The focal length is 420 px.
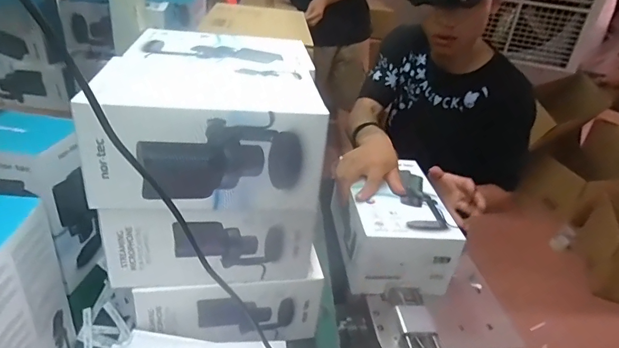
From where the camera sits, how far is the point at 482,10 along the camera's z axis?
0.830 meters

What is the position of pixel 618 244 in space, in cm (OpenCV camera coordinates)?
(118.7, 27.1, 161.5)

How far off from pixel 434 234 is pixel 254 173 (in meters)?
0.304

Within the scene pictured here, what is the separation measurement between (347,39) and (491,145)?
107.4 cm

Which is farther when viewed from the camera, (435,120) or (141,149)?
(435,120)

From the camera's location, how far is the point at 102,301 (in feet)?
1.937

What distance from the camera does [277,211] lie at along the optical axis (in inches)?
18.27

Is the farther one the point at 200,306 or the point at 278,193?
the point at 200,306

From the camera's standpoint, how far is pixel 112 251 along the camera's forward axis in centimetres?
45.4

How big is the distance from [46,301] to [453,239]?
1.668 feet

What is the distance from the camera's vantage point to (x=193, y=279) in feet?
1.630

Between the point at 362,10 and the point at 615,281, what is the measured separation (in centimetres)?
148.8

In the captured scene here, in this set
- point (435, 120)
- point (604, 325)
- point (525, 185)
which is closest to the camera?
point (435, 120)

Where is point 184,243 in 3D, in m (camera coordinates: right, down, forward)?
(-0.141, 0.078, 0.472)

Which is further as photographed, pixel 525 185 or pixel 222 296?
pixel 525 185

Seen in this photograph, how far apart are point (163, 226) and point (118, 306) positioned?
225 millimetres

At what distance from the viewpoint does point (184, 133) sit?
1.295 feet

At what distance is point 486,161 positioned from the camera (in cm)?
96.0

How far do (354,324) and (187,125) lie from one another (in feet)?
1.773

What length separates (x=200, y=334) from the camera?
53.3 cm

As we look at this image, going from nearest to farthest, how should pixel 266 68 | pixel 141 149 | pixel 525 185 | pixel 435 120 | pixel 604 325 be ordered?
pixel 141 149, pixel 266 68, pixel 435 120, pixel 604 325, pixel 525 185

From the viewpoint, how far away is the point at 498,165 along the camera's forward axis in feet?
3.105

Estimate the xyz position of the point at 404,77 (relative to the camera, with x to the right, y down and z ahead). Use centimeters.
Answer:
(22.4, -22.7, 98.9)
